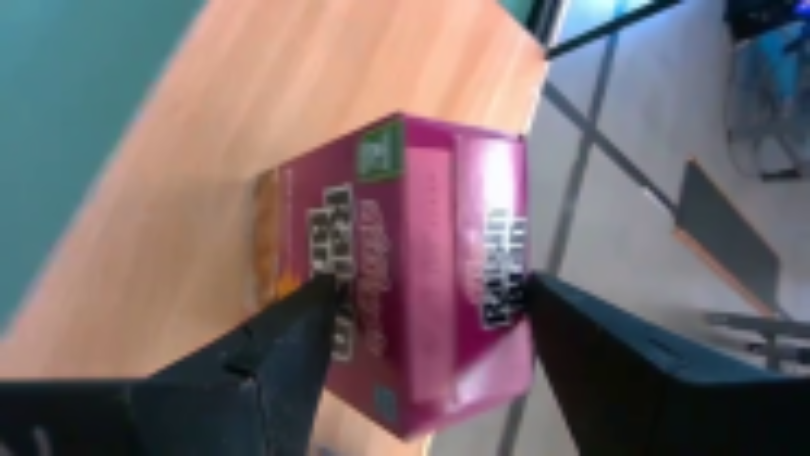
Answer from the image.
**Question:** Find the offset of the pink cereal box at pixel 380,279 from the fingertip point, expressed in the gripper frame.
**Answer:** Left: 0.7 inches, up: 0.4 inches and back: 0.4 inches.

